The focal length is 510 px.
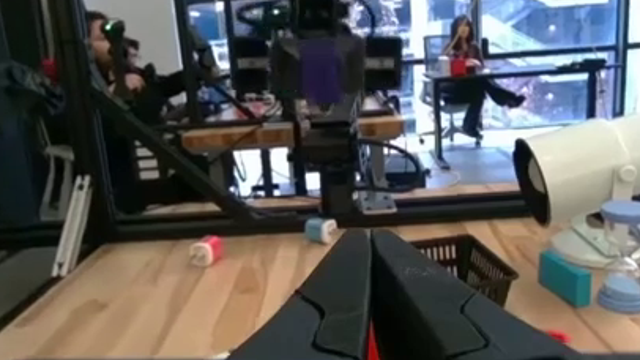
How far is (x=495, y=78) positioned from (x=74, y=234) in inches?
152.81

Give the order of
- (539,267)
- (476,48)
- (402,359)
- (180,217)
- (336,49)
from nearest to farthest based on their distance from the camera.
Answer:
(402,359) < (336,49) < (539,267) < (180,217) < (476,48)

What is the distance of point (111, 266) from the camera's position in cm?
70.0

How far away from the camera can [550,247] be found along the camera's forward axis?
62.7 cm

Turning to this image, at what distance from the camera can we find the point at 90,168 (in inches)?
29.54

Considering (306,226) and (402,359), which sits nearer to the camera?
(402,359)

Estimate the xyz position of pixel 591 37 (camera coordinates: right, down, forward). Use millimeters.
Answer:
(2262, -1187, 4187)

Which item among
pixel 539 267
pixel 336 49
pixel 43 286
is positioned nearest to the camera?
pixel 336 49

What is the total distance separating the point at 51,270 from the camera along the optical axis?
0.701 metres

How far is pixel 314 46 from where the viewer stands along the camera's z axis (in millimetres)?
486

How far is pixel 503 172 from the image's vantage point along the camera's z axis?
345.6 centimetres

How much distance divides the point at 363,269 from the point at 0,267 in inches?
31.14

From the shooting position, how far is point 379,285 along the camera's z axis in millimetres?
88

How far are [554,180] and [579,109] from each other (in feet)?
13.948

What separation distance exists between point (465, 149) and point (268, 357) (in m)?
4.290

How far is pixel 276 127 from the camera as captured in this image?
1756 millimetres

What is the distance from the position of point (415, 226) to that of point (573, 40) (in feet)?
13.664

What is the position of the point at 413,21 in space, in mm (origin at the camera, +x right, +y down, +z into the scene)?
(782, -1320, 4237)

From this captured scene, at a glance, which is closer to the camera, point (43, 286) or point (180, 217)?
point (43, 286)

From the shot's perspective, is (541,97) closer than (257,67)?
No

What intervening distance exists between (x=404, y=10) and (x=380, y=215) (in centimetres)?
381.4

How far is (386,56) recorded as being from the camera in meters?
0.565

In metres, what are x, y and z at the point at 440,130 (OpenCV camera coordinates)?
(0.933, -0.386, 3.959)
